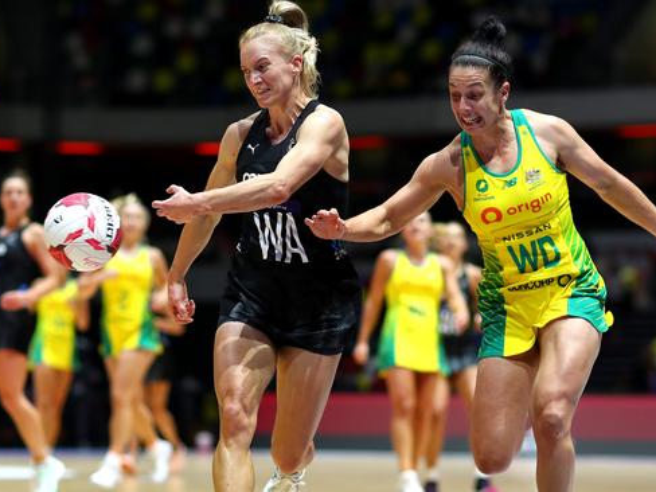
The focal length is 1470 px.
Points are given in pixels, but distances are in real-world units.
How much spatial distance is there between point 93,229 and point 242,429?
1261 millimetres

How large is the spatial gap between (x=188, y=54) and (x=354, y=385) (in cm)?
990

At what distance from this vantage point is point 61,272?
37.8 ft

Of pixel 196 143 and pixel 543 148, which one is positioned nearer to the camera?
pixel 543 148

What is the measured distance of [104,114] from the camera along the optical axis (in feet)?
103

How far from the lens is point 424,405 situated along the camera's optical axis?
40.9 ft

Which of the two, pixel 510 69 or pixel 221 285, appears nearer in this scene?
pixel 510 69

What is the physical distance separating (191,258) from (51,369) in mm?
8463

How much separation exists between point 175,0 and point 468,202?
27.0m

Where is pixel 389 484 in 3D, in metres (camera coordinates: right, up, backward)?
(0.58, -2.27, -13.98)

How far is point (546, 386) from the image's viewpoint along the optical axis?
244 inches

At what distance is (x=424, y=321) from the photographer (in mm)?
12770

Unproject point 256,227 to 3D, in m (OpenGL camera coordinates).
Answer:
(-0.33, 0.08, -6.70)

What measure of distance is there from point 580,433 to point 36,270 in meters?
11.9

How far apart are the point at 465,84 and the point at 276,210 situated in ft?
3.36

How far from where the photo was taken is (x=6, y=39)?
31.9 metres

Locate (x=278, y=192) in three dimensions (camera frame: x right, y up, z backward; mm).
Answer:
(-204, 221, -6103)

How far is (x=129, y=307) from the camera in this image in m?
13.8

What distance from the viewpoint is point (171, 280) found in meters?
6.94

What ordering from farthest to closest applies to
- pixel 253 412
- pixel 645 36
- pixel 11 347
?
pixel 645 36 > pixel 11 347 > pixel 253 412

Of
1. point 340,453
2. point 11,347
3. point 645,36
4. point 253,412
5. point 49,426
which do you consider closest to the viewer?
point 253,412

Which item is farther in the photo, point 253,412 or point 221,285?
point 221,285

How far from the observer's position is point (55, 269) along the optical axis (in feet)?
37.2
